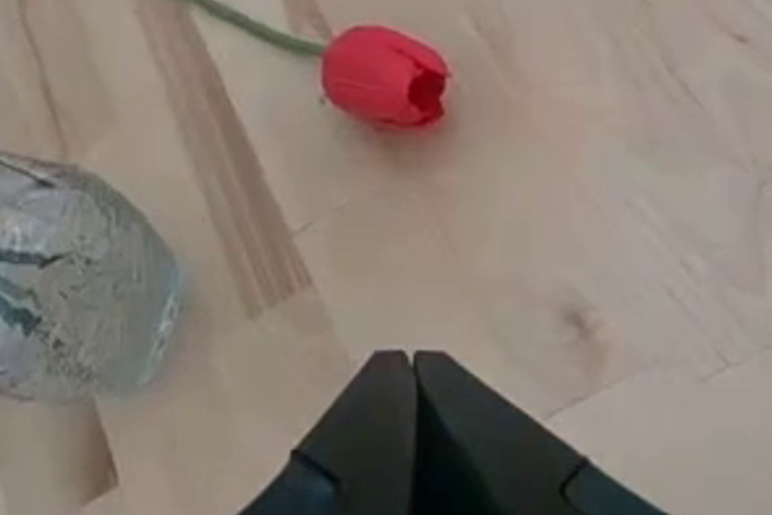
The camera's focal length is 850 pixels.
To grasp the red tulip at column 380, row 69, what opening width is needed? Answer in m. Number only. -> 0.043
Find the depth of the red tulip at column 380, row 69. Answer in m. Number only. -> 0.281
